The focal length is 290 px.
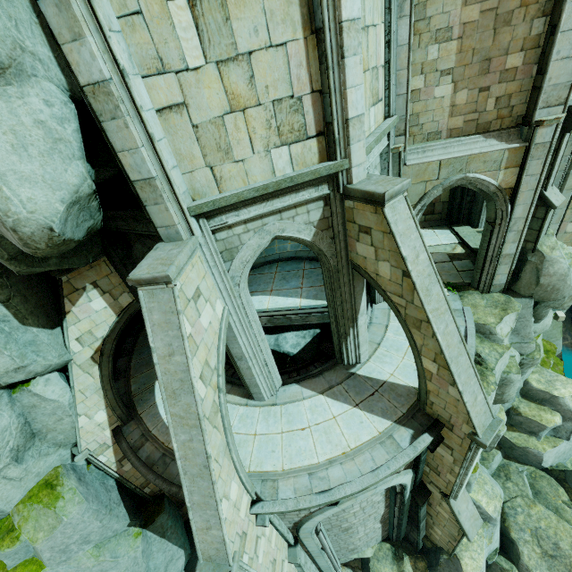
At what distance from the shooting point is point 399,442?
809cm

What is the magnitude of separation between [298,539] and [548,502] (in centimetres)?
1350

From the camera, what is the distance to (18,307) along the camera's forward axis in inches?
276

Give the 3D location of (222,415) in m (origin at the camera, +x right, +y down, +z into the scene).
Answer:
(-1.44, 2.91, 6.44)

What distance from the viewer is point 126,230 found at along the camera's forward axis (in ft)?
23.9

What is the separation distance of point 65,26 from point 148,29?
3.66 ft

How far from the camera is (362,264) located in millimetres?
7379

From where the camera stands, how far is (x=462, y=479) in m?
9.09

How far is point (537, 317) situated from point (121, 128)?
16.3 m

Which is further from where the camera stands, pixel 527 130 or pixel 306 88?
pixel 527 130

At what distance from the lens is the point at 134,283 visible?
5156 mm

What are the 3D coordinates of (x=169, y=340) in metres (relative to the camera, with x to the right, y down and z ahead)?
(-2.22, 1.03, 5.43)

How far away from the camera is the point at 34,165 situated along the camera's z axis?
164 inches

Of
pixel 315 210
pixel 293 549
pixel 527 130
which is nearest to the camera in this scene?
pixel 315 210

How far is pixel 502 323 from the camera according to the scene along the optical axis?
35.3 ft

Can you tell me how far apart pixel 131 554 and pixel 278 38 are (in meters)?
16.9

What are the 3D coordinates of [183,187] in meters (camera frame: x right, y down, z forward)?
(-2.03, -1.96, 5.67)

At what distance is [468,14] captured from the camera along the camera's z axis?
737 centimetres

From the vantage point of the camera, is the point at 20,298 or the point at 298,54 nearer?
the point at 298,54

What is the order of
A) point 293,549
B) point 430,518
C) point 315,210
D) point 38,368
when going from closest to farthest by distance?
point 315,210 < point 38,368 < point 293,549 < point 430,518

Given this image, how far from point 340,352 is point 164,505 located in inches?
420

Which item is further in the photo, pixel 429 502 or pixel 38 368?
pixel 429 502

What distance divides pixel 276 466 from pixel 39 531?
26.1 ft
